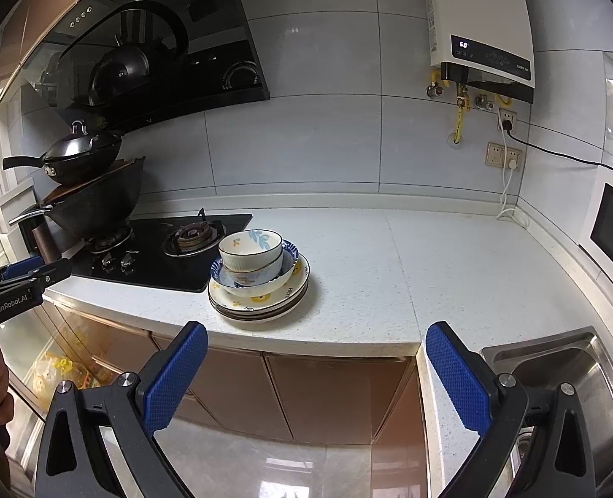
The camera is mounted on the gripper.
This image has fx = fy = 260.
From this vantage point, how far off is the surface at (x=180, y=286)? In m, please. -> Maybe 0.544 m.
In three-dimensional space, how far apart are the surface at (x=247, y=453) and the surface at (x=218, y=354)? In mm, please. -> It comes to 720 mm.
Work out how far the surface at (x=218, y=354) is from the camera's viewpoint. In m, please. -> I'd estimate 0.492 m.
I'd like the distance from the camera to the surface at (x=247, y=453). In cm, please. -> 81.7 cm from the camera.
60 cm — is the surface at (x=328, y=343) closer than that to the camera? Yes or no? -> Yes
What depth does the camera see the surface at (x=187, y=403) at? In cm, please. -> It's about 73.6 cm away.
